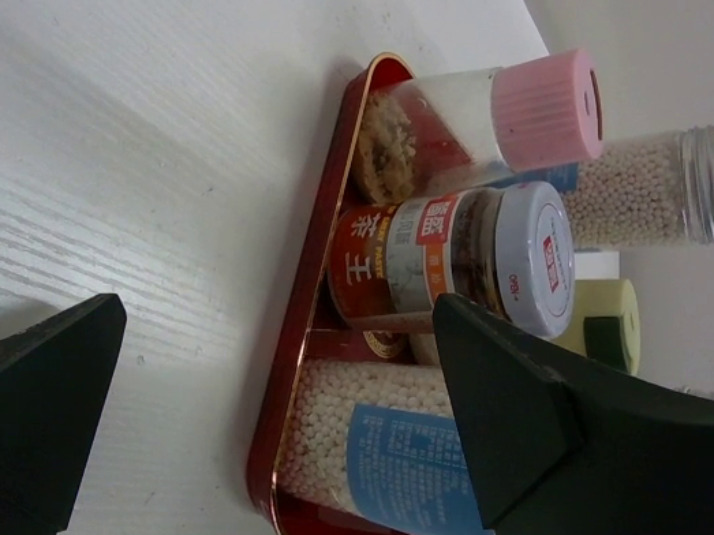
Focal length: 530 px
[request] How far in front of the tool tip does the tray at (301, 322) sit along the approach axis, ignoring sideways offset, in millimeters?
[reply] 33 mm
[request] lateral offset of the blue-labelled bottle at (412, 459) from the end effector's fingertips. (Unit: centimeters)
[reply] 4.4 cm to the right
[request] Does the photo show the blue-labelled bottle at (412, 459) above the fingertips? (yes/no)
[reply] no
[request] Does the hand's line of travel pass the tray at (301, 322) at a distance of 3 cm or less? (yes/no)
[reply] no
